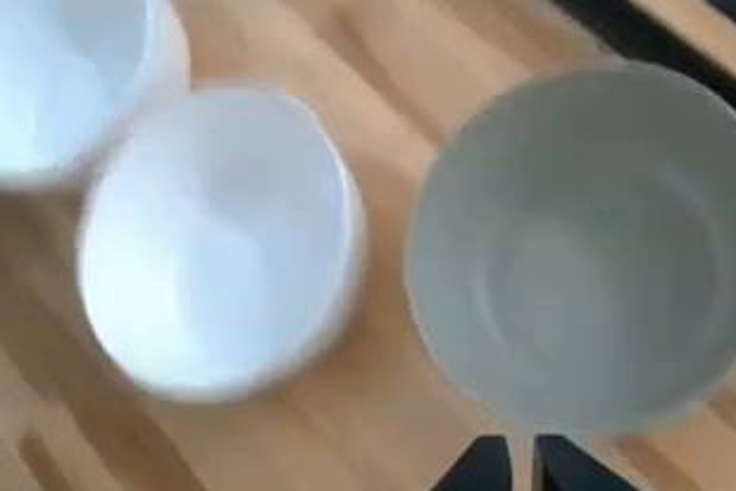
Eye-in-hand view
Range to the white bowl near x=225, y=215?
~45.2 cm
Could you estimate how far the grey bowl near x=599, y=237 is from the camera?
~38.7 cm
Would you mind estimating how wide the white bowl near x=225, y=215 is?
~15.6 cm
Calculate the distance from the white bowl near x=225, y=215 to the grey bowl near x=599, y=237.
~21.7 cm
